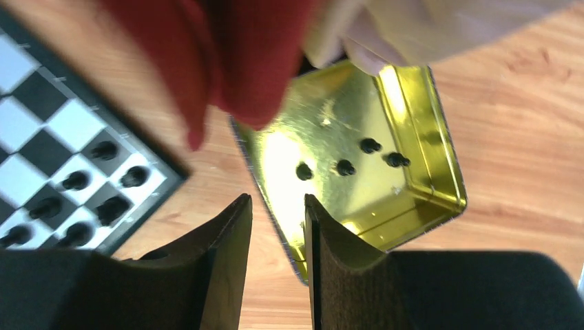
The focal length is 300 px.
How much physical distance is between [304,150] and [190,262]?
0.746 ft

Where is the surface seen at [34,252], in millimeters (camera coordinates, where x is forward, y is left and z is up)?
(34, 30, -10)

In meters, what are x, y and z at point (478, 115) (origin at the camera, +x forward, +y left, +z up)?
(0.321, -0.206, 0.052)

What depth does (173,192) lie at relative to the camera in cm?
26.0

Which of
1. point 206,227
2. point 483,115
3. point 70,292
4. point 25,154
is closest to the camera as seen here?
point 70,292

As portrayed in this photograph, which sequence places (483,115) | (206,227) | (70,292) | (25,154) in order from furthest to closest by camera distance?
1. (483,115)
2. (25,154)
3. (206,227)
4. (70,292)

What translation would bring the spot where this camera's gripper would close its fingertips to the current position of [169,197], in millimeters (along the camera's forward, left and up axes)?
(111, 100, -11)

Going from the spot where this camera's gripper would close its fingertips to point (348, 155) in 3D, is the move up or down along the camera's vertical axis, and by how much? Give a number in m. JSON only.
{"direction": "up", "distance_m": 0.028}

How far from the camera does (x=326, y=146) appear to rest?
0.955ft

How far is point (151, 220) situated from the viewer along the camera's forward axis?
0.274m

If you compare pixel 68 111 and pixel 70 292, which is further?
pixel 68 111

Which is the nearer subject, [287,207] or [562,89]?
[287,207]

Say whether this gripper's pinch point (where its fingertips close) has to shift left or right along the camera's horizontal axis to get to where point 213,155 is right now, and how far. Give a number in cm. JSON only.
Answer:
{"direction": "left", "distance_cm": 6.5}

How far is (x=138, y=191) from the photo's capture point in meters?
0.253

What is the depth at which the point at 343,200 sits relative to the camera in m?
0.303

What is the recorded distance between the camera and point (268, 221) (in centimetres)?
29.4

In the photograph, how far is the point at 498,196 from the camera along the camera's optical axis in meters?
0.339

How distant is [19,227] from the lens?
239 mm

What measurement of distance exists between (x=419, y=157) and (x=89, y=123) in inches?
12.15

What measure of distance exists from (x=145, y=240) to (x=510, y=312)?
29.7 cm

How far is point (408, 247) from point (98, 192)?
312 mm

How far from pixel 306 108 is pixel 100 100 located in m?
0.176

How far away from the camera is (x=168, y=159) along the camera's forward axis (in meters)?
0.260

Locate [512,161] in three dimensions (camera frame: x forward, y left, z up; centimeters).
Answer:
(33.6, -25.5, 0.2)

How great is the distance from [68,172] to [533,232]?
19.52 inches

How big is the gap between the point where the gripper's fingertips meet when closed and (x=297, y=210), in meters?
0.150
